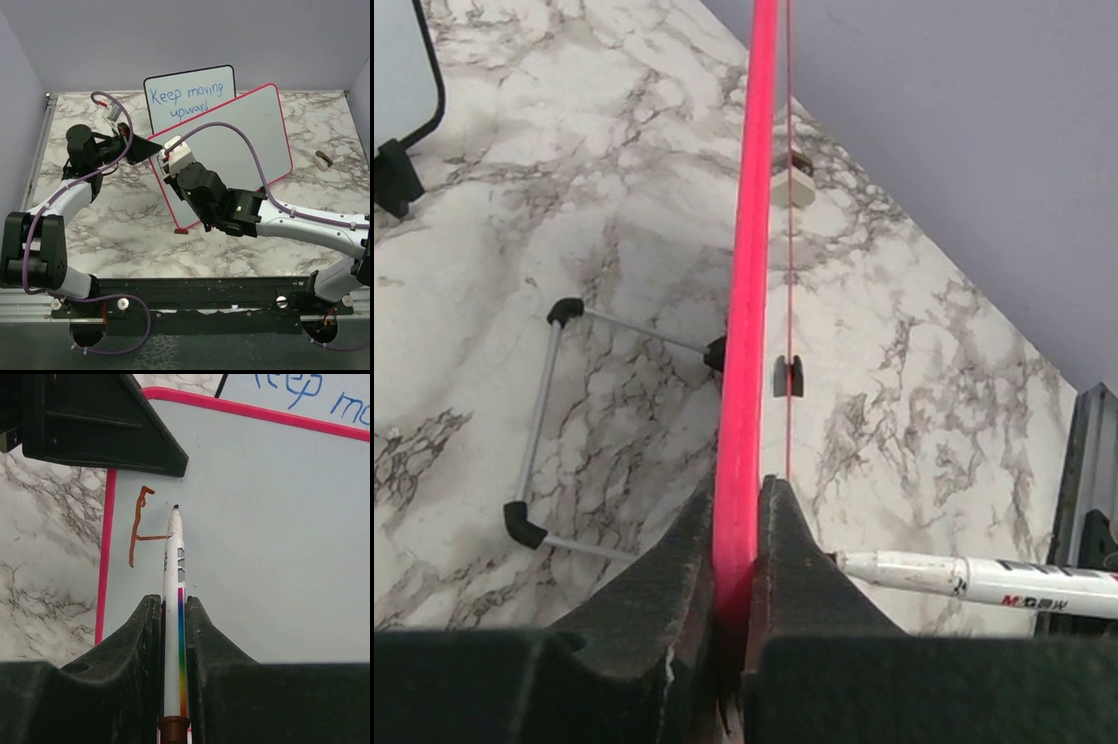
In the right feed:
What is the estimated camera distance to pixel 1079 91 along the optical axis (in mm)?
715

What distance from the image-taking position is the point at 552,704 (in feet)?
0.11

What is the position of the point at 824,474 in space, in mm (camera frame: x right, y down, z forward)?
(52, 69, 509)

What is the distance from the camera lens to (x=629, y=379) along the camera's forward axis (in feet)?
1.50

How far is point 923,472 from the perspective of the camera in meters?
0.58

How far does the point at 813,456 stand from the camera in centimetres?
51.5

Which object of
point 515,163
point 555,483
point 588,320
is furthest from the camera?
point 515,163

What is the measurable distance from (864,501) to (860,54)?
49.7 cm

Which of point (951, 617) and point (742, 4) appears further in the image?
point (742, 4)

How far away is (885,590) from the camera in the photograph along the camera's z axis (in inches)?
18.97

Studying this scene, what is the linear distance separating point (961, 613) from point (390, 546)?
1.192 ft

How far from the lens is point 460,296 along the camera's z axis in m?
0.42

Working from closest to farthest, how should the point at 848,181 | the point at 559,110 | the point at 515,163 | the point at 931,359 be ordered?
the point at 515,163 < the point at 559,110 < the point at 931,359 < the point at 848,181

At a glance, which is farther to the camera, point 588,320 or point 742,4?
point 742,4

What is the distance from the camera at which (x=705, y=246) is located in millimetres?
571

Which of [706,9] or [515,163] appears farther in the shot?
[706,9]

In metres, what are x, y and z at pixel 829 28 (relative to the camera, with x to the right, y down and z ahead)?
(0.086, -0.351, 0.790)

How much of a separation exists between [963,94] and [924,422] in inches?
14.13

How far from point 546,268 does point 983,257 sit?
530 millimetres

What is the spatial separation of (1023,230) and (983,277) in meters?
0.07

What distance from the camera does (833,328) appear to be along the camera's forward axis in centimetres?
61.3

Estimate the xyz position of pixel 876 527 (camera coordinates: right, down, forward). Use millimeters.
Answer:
(89, 105, 512)

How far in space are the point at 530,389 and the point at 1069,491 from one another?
0.51 m
